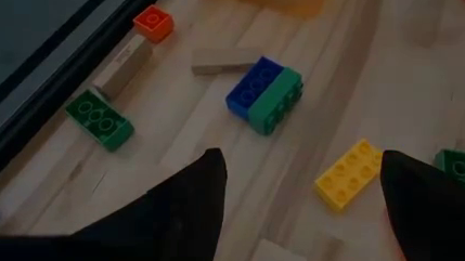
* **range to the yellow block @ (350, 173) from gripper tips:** 206 millimetres.
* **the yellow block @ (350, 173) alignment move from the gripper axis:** Right: 53 millimetres; down: 102 millimetres.
